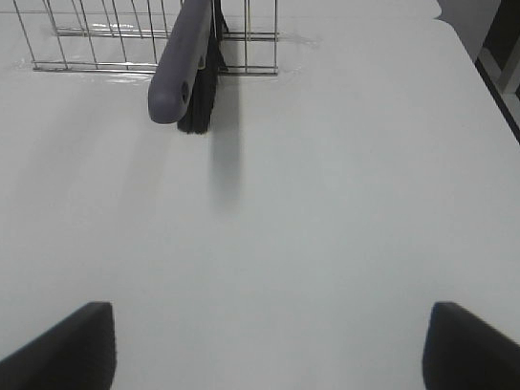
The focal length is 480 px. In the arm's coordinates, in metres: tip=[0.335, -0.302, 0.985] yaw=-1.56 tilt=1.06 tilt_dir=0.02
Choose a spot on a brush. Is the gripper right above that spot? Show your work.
Brush: pixel (187, 62)
Spot straight below the gripper: below the image
Gap right in the image ≈ -0.062 m
Gap up in the image ≈ 0.287 m
Image right, in the arm's axes = (cos(yaw), sin(yaw)) = (cos(-1.56), sin(-1.56)) = (0.011, -1.000)
Image up, in the arm's axes = (-sin(yaw), cos(yaw)) = (1.000, 0.011)
Move = gap right × image right + gap up × image up = -0.062 × (0.011, -1.000) + 0.287 × (1.000, 0.011) = (0.286, 0.065) m
Target = tip + move = (0.335, -0.302) + (0.286, 0.065) = (0.621, -0.237) m
Length of the move = √(0.286² + 0.065²) = 0.293 m
Lined up (within 0.02 m)? 0.293 ≥ 0.02, so no
